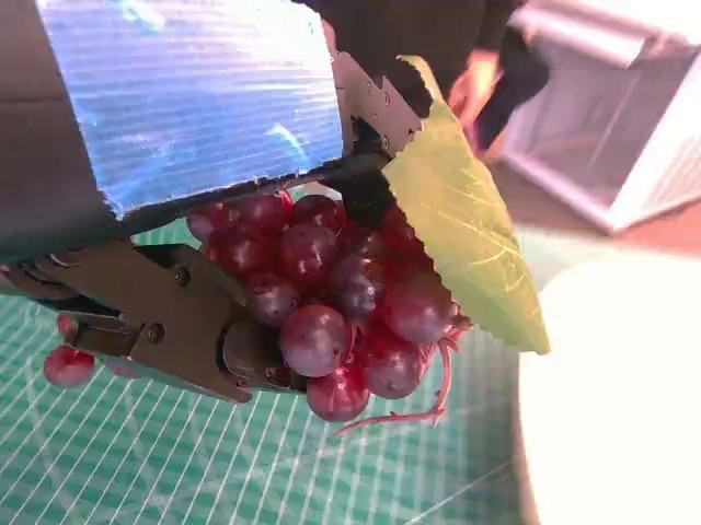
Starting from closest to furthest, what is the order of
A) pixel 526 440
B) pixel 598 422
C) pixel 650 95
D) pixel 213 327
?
pixel 213 327 → pixel 526 440 → pixel 598 422 → pixel 650 95

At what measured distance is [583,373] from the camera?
263mm

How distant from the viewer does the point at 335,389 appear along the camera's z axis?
0.098m

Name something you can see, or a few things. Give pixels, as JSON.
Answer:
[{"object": "green leaf", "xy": [466, 224]}]

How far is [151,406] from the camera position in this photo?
0.784 ft

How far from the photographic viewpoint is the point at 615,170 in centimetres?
160.4

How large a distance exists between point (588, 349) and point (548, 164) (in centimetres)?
177.0

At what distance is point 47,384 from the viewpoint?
243mm

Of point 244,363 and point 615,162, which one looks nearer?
point 244,363

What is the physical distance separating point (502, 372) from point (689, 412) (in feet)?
0.368

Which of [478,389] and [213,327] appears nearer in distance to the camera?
[213,327]

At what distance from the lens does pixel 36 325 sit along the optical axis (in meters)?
0.273

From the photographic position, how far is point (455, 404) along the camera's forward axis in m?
0.257

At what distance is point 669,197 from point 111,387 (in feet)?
6.926

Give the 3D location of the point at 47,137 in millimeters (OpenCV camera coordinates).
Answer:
(-36, -15, 51)

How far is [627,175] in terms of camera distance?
1.568m

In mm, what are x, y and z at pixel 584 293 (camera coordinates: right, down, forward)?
(146, 18, 265)

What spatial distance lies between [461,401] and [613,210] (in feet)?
5.734
